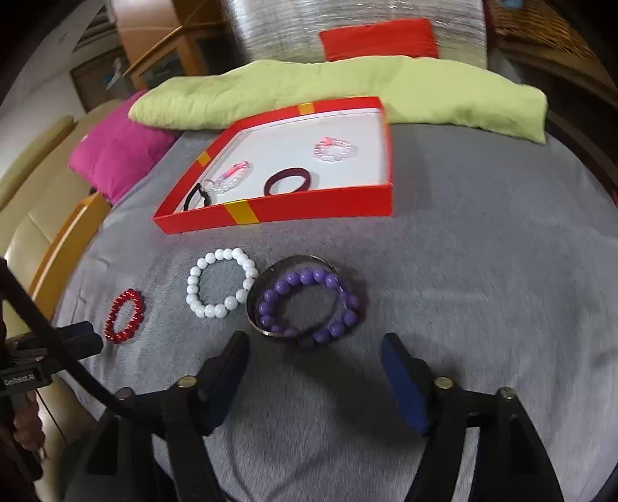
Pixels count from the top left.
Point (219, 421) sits 6.9 centimeters from the camera.
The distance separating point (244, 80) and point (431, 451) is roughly 56.7 centimeters.
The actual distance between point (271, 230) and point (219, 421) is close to 15.7 centimeters.
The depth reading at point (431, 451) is 4.4 centimeters.
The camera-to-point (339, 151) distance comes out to 24.0 centimeters.
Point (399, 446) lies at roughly 8.9 centimeters from the camera.
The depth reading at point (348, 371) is 11.8 centimeters.
